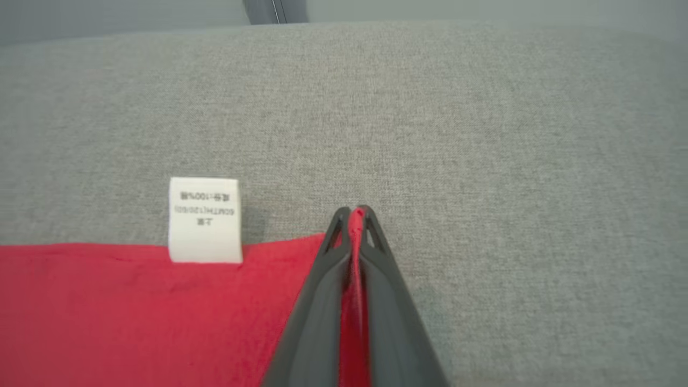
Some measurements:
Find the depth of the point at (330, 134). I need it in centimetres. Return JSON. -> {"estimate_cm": 13.2}
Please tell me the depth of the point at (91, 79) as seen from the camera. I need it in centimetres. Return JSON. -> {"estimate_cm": 15.6}
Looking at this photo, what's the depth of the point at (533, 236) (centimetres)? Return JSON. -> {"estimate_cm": 11.2}
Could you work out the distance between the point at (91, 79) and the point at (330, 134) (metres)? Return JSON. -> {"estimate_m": 0.157}
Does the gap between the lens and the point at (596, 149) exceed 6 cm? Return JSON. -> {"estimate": true}
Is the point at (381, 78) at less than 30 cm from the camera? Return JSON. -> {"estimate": true}
